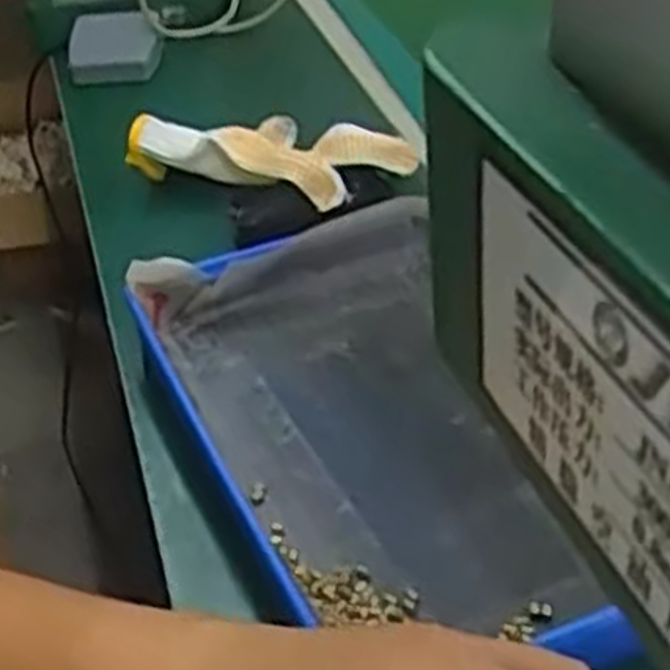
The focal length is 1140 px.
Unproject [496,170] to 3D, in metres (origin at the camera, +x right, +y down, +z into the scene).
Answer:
(0.018, -0.018, 0.129)

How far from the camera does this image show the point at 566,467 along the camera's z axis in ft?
0.430

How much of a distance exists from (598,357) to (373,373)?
51.9 cm

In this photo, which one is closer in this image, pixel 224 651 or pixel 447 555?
pixel 224 651

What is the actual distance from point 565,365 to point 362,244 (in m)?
0.581

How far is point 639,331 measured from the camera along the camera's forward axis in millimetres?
106

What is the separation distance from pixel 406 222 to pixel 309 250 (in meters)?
0.067

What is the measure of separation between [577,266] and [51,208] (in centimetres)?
177.6

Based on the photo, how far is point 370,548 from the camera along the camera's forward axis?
53.4 cm

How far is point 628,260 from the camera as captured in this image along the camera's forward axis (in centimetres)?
10.7

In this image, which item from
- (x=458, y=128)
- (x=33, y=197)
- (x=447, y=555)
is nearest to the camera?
(x=458, y=128)

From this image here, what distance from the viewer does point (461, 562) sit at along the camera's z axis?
52.3 centimetres

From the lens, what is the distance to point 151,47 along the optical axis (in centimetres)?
98.4

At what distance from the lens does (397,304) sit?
2.299 feet

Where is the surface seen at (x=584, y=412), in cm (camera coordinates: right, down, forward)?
(2.6, 0.8, 12.3)

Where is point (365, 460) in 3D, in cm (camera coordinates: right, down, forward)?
(1.5, 6.3, 58.3)

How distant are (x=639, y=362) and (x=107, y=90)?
3.048ft

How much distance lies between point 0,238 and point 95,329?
0.466m

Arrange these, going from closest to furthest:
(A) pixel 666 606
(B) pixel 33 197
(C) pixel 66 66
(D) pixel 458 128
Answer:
(A) pixel 666 606 < (D) pixel 458 128 < (C) pixel 66 66 < (B) pixel 33 197

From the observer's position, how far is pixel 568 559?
0.523 m

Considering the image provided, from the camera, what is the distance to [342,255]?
0.701 metres

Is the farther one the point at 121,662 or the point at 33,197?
the point at 33,197

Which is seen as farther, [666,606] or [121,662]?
[121,662]
